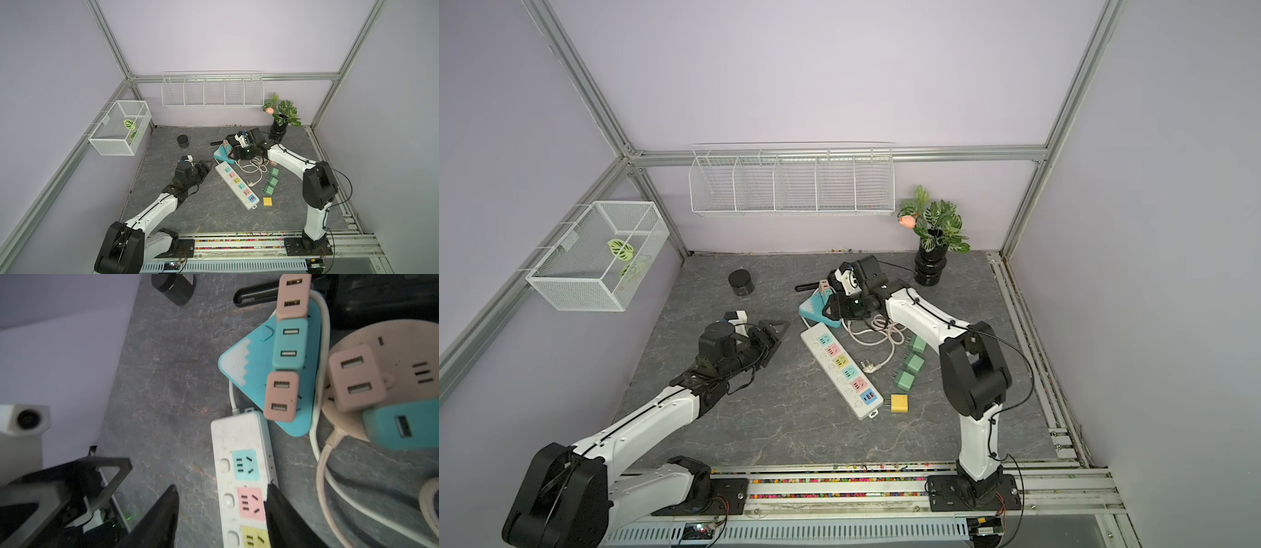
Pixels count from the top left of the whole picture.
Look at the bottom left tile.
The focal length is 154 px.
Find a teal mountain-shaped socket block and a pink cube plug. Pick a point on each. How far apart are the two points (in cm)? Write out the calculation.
Teal mountain-shaped socket block: pixel (259, 364), depth ≈ 18.4 cm
Pink cube plug: pixel (281, 396), depth ≈ 13.2 cm
Gap in the image plane ≈ 4.1 cm
Depth gap = 18.4 - 13.2 = 5.2 cm
Total distance = √(gap in the image plane² + depth gap²) = √(4.1² + 5.2²) = 6.6 cm
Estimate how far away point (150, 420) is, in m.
0.373
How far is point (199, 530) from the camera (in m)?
0.262
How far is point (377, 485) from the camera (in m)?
0.147
